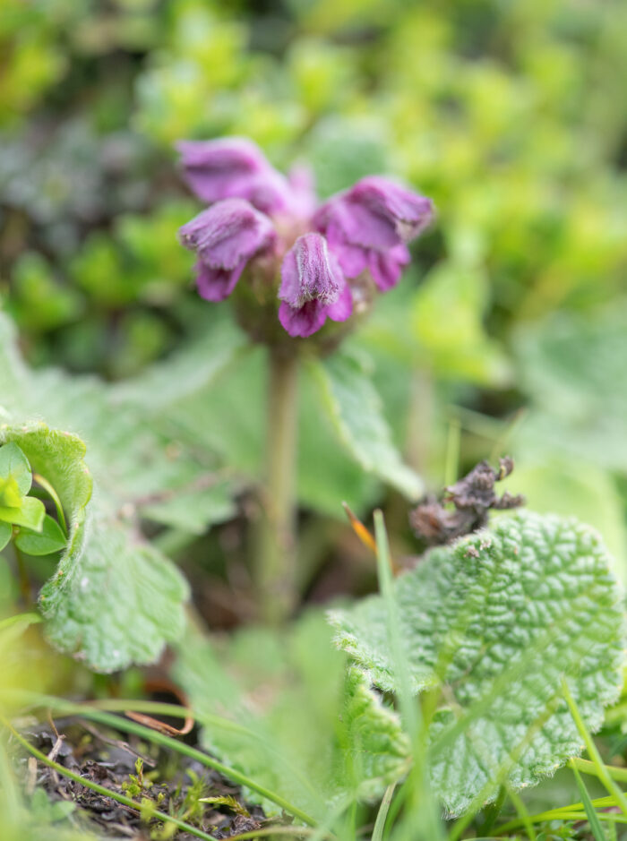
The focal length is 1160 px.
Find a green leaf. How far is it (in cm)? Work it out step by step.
Position in the image: (294, 715)
Edges: (183, 645), (396, 779)
Apparent span = √((396 - 183)² + (779 - 645)²) = 252 px
Real span ≈ 4.4 cm
Distance from the camera = focal length · real span / apparent span = 1160 · 4.4 / 252 = 20.3 cm
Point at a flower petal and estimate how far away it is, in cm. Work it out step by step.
Position in the image: (234, 173)
Edges: (176, 147), (290, 195)
Apparent span = √((290 - 176)² + (195 - 147)²) = 124 px
Real span ≈ 2.3 cm
Distance from the camera = focal length · real span / apparent span = 1160 · 2.3 / 124 = 21.5 cm
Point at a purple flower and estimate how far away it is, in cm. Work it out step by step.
Position in the image: (373, 227)
Edges: (334, 253), (423, 196)
Apparent span = √((423 - 334)² + (253 - 196)²) = 106 px
Real span ≈ 1.8 cm
Distance from the camera = focal length · real span / apparent span = 1160 · 1.8 / 106 = 19.7 cm
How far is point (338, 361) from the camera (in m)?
0.217
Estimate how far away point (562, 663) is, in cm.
18.0
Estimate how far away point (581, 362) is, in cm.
29.0
